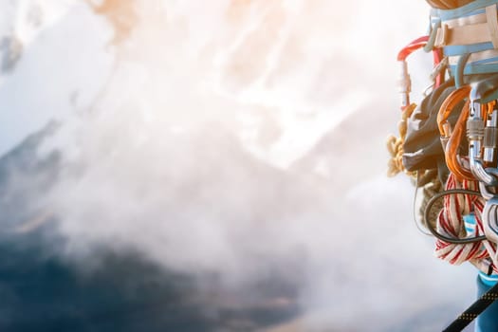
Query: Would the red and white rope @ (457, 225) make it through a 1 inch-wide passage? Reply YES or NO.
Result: NO
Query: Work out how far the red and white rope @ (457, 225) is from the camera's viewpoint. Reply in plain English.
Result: Measured from the camera, the red and white rope @ (457, 225) is 46.7 inches away.
